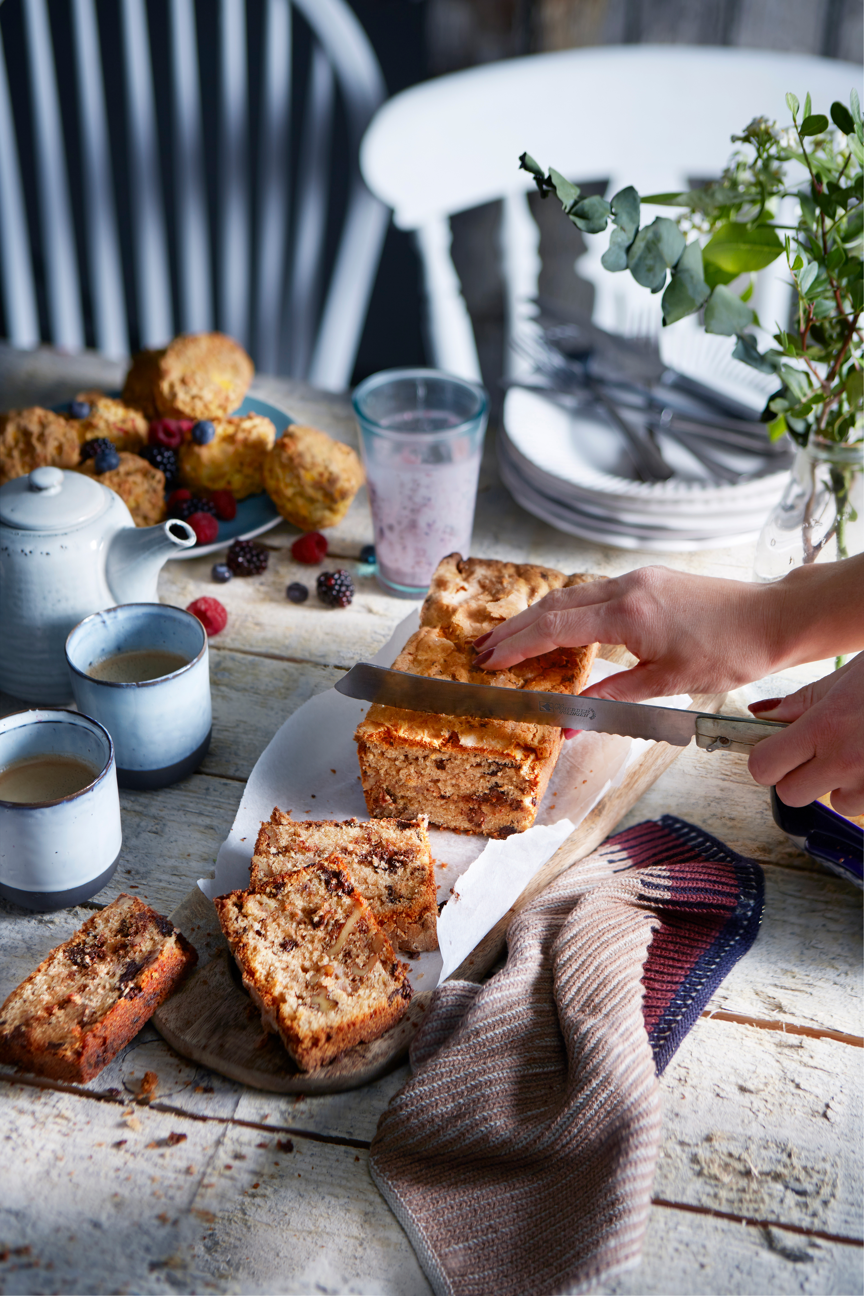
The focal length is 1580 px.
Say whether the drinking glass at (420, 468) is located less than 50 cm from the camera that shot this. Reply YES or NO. NO
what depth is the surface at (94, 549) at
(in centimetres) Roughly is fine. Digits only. 83
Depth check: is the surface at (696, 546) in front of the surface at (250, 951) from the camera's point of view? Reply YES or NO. NO
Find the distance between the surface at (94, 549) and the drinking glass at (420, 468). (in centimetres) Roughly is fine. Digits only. 21
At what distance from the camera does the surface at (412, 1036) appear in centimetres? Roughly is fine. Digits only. 71
